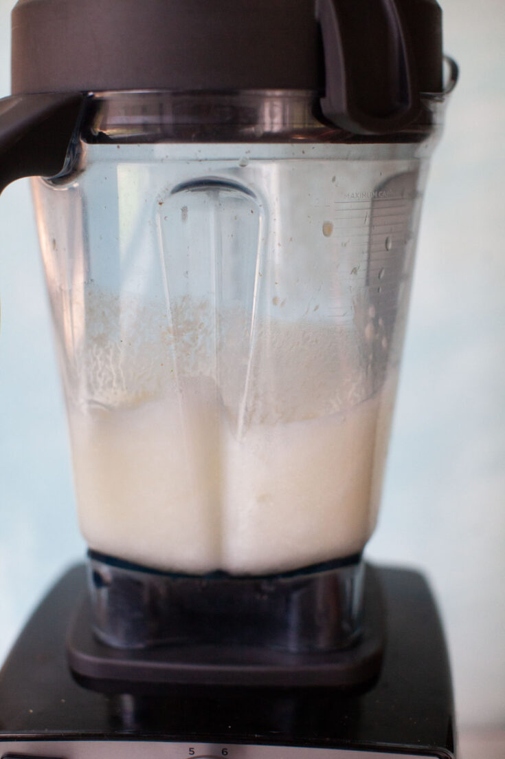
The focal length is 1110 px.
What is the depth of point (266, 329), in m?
0.484
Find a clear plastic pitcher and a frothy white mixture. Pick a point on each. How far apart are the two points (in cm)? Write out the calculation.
Clear plastic pitcher: at (231, 323), depth ≈ 48.5 cm
Frothy white mixture: at (227, 479), depth ≈ 50.2 cm
Offset in the image plane ≈ 7.0 cm
Depth offset = 50.2 − 48.5 = 1.7 cm
Straight-line distance = √(offset in the image plane² + depth offset²) = √(7.0² + 1.7²) = 7.2 cm
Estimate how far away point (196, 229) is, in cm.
47.5
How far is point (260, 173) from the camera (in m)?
0.469
